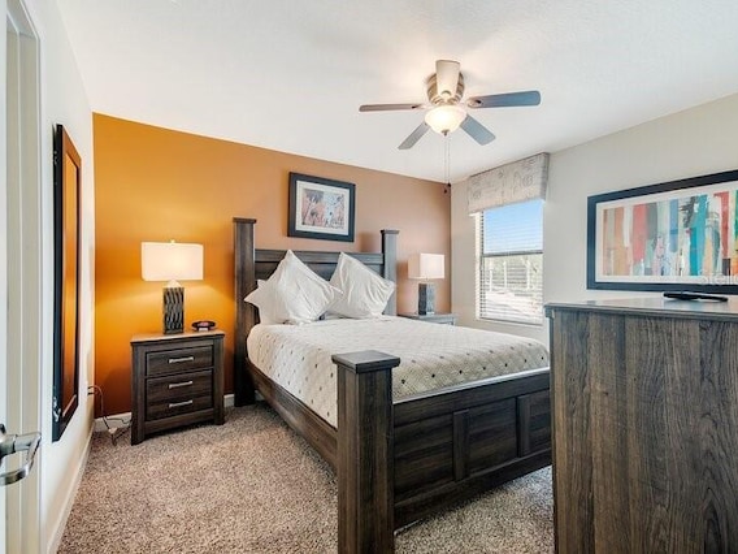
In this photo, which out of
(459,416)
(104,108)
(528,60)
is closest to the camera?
(459,416)

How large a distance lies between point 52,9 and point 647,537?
120 inches

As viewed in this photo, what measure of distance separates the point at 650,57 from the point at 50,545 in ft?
12.9

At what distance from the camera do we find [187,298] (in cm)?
336

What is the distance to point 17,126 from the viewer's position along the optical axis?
134 centimetres

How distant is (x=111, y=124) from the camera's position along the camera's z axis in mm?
3067

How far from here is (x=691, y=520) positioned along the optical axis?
0.80 metres

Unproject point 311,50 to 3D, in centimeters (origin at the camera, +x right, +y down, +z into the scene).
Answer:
(-34, -133, 213)

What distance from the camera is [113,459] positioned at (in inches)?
96.5

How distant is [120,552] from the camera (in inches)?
64.8

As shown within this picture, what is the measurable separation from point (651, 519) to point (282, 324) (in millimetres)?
2821

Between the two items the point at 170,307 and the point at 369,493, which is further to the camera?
the point at 170,307

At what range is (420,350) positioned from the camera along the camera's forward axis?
6.95 feet

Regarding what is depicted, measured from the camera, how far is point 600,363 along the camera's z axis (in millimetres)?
975

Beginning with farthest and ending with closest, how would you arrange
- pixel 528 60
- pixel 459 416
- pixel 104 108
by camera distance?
1. pixel 104 108
2. pixel 528 60
3. pixel 459 416

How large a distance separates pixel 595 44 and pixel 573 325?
1885mm

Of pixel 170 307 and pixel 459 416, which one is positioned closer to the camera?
pixel 459 416

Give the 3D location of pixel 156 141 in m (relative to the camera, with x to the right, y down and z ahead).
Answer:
(-1.87, -1.20, 3.25)

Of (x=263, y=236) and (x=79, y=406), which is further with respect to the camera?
(x=263, y=236)

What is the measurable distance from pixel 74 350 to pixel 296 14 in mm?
2135

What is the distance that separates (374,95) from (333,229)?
172cm

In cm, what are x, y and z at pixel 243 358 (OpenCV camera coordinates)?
(-118, 77, 346)

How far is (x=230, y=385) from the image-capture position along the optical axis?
3.52m
